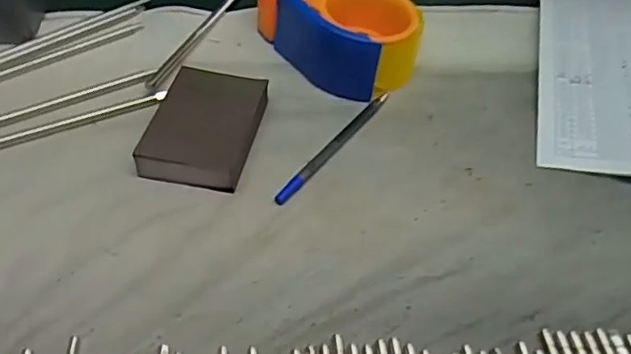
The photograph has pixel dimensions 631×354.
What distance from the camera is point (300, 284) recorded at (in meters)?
0.356

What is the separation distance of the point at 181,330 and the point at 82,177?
5.57 inches

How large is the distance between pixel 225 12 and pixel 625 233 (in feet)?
1.239

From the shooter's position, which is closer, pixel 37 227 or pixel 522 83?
pixel 37 227

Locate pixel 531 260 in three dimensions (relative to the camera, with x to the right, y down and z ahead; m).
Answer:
(0.134, 0.052, 0.375)

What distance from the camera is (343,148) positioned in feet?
1.436

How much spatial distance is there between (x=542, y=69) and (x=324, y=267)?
10.72 inches

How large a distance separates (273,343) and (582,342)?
0.174 metres

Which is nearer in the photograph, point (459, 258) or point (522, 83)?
point (459, 258)

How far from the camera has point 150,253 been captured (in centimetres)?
36.7

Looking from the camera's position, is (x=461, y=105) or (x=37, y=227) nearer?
(x=37, y=227)

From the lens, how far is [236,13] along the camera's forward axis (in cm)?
55.4

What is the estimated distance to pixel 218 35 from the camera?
0.524 meters

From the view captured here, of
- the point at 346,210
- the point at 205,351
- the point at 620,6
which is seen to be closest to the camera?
the point at 205,351

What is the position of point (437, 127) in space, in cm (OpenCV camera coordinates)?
(9.4, -3.8, 46.3)

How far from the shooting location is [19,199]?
39.4cm

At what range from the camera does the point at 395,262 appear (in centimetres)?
37.0

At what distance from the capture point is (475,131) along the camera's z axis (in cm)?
46.3

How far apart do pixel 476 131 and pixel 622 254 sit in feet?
0.447

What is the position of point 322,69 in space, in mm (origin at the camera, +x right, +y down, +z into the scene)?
(5, -87, 480)

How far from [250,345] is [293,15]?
27.0cm

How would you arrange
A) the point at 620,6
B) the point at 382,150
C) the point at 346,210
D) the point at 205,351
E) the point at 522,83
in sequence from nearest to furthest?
the point at 205,351 → the point at 346,210 → the point at 382,150 → the point at 522,83 → the point at 620,6

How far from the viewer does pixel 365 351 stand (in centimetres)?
32.9
